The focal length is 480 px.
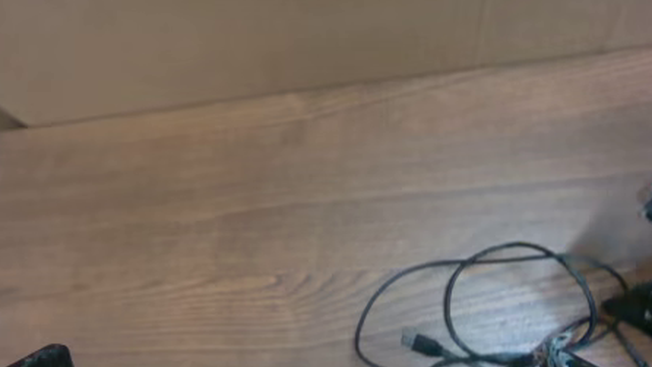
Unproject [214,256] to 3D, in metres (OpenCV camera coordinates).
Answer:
(-0.137, 0.090, 0.577)

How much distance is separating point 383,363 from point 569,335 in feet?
0.606

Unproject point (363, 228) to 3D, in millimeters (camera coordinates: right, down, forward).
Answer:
(43, 53, 555)

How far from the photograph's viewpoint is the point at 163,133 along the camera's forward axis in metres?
0.672

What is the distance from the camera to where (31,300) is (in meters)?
0.599

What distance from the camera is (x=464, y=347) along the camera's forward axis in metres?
0.479

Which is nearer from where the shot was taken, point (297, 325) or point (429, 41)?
point (297, 325)

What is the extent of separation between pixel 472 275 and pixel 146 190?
42.9 cm

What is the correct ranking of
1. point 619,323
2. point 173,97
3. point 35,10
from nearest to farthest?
point 619,323 < point 35,10 < point 173,97

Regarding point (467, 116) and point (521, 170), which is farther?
point (467, 116)

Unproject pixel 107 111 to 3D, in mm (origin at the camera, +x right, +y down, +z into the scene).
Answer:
(-326, -107, 700)

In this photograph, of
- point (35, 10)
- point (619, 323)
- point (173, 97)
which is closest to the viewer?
point (619, 323)

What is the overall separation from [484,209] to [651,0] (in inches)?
11.04

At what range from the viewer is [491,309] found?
49.1 centimetres

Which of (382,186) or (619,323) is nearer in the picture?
(619,323)

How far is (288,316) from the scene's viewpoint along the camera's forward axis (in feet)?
1.730

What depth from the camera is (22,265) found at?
2.049 feet

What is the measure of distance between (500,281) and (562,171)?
0.146 metres

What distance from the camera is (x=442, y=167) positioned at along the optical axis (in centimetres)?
56.9

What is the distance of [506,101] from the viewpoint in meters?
0.590

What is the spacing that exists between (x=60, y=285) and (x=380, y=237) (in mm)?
418

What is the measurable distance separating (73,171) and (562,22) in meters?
0.664

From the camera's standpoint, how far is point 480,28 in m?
0.557
